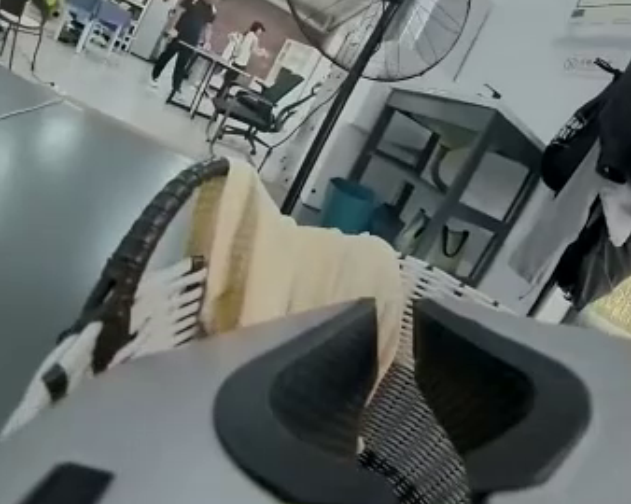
Guess how far pixel (379, 187) is from the lens. Use meters.
Answer: The camera is 1.43 m from pixel (379, 187).
Let me know the depth of pixel (329, 155). Use meters.
Answer: It's roughly 1.37 m from the lens.
What's the distance from my viewpoint to pixel (133, 111)? Use meters.
Answer: That's 2.14 m.
